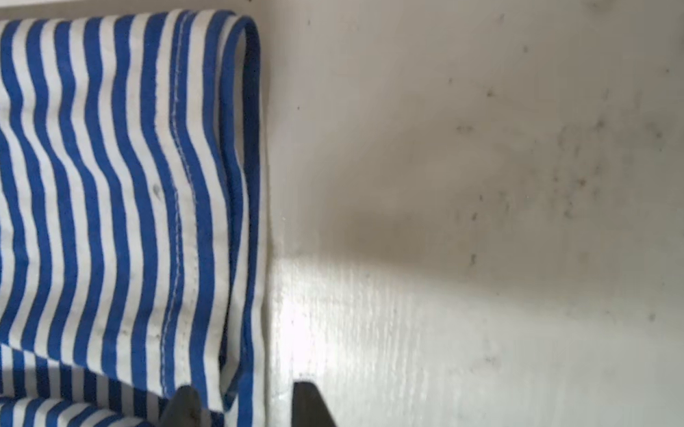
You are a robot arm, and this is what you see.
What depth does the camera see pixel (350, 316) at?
Looks like 14.1 cm.
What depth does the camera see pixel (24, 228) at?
Roughly 13.3 cm from the viewpoint.
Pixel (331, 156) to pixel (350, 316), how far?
approx 4.4 cm
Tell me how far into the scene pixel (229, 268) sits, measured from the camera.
Roughly 13.3 cm.
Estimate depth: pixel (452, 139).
It's roughly 12.8 cm from the lens.
